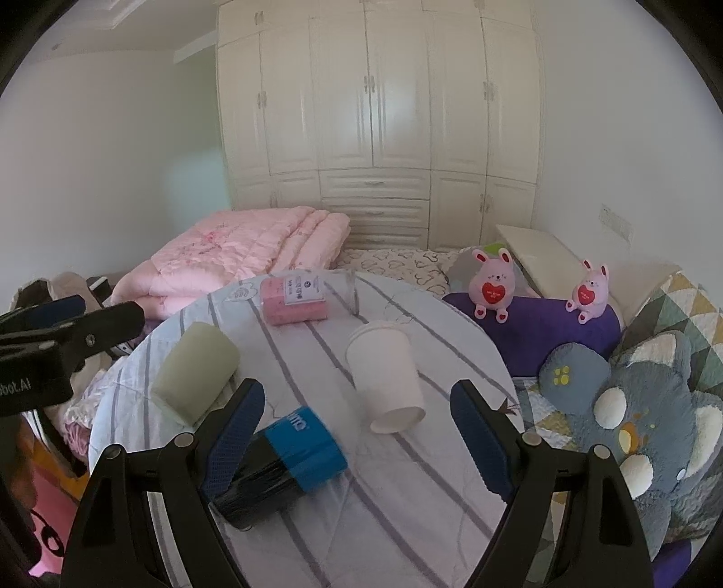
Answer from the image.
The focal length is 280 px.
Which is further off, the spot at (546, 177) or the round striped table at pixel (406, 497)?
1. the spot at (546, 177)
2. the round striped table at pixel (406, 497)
1. the spot at (546, 177)
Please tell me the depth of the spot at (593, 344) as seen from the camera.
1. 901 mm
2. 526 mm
2. 526 mm
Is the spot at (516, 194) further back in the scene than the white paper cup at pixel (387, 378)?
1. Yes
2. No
1. Yes
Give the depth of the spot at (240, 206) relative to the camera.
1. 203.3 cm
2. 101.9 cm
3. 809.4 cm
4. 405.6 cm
1. 203.3 cm
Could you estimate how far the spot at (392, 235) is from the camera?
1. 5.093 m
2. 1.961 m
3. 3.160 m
2. 1.961 m
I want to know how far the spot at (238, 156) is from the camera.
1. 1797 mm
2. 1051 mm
1. 1797 mm
